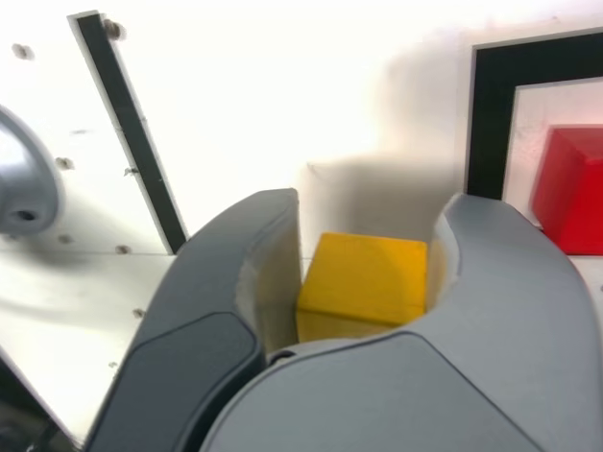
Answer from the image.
The surface at (206, 379) is it farther from camera than the surface at (46, 277)? Yes or no? No.
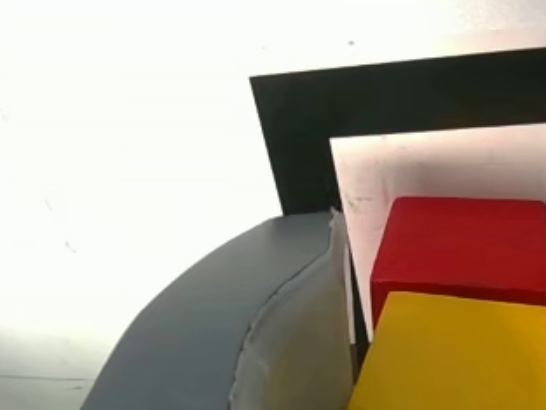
The surface at (442, 227) is it farther from camera than the surface at (168, 159)? Yes or no? No.
